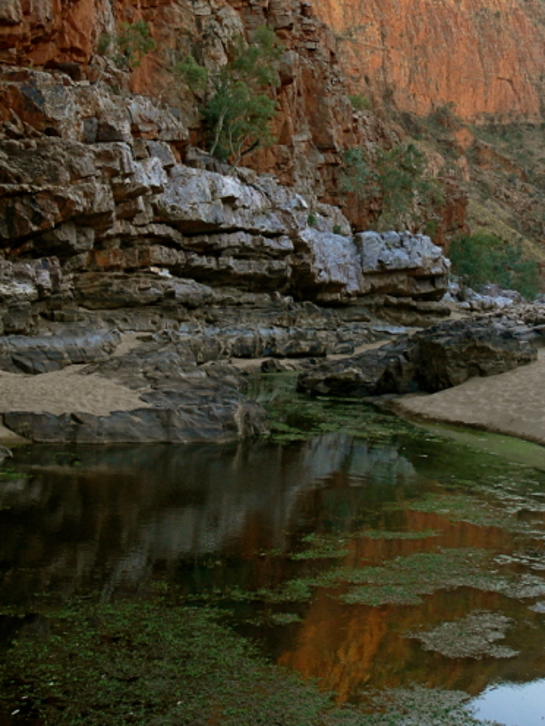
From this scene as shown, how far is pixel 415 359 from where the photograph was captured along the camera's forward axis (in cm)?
2379

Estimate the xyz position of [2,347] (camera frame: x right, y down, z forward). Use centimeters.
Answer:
(-660, -39, 1952)

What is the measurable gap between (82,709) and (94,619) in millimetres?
1616

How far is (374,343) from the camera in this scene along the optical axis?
36.1m

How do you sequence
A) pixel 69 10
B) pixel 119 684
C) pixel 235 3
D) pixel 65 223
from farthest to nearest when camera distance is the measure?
pixel 235 3 → pixel 69 10 → pixel 65 223 → pixel 119 684

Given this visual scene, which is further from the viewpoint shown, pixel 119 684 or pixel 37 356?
pixel 37 356

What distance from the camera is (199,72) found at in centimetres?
4225

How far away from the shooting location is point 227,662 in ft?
20.8

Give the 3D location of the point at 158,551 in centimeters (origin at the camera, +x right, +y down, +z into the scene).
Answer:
(-128, 211, 922)

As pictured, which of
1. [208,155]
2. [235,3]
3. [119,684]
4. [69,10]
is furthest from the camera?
[235,3]

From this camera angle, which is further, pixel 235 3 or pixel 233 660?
pixel 235 3

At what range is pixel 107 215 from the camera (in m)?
27.5

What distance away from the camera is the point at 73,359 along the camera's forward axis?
20679 millimetres

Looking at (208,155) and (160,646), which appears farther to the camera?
(208,155)

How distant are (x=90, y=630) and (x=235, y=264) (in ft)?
98.5

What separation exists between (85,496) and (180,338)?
16.4 meters

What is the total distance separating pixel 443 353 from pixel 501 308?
32914 mm

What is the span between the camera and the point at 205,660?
6.37m

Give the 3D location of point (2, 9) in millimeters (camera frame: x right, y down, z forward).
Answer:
(-10052, -13135, 28611)

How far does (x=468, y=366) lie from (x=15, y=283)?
12769 mm

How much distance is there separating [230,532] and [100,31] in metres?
32.7

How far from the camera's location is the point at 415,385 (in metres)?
23.3

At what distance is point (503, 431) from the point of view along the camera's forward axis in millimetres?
17295
